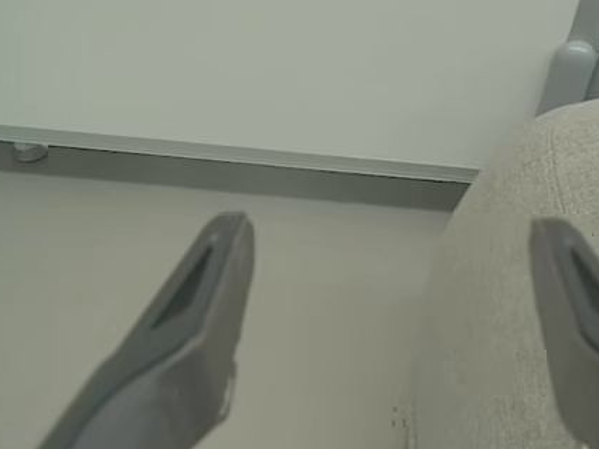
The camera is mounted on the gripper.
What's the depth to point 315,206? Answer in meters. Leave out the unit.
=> 0.78
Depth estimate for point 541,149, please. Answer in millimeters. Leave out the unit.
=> 350
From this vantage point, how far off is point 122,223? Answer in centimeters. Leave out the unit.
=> 75
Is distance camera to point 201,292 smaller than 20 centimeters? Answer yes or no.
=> yes
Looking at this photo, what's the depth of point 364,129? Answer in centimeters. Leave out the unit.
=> 69
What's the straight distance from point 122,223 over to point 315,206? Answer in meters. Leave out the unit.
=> 0.20
